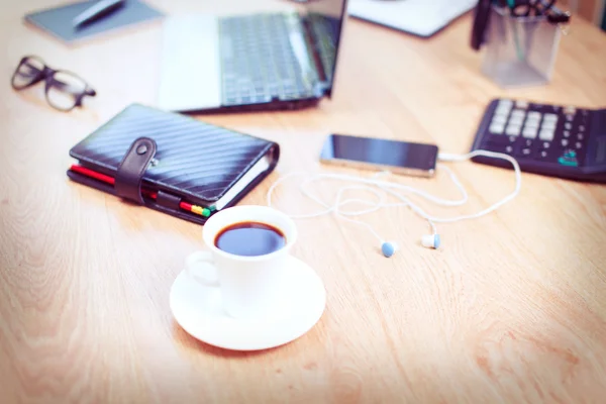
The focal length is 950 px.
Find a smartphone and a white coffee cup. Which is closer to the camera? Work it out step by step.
Smartphone: at (381, 155), depth ≈ 98.4 cm
White coffee cup: at (244, 271), depth ≈ 73.9 cm
Comparison: 73.9 < 98.4
Closer to the camera: white coffee cup
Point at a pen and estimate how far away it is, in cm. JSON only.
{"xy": [143, 191], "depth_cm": 90.5}
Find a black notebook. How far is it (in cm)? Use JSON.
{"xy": [173, 163], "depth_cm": 90.4}
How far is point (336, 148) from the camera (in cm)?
99.2
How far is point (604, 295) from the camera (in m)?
0.83
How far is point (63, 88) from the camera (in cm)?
108.5
